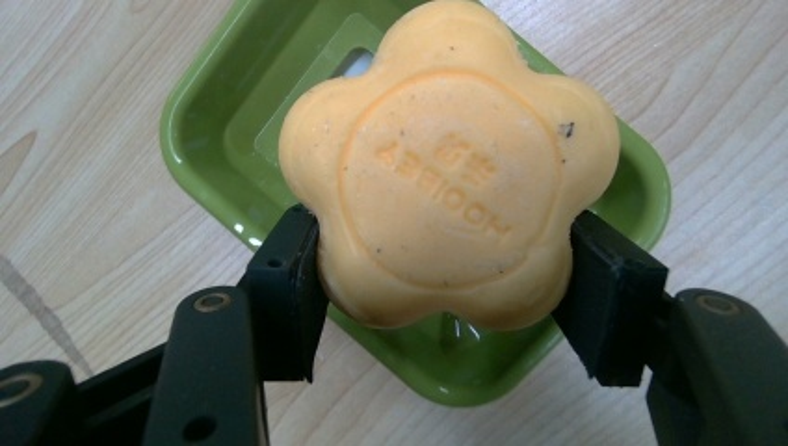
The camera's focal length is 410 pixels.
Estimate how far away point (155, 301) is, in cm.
16.3
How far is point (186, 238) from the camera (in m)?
0.158
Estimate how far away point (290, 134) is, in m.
0.064
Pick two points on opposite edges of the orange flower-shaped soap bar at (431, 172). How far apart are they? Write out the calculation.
True span: about 5.4 cm
Edge pixels: (318, 85), (567, 277)
Span in the image = sqrt((567 - 318)^2 + (277 - 85)^2) = 314 px
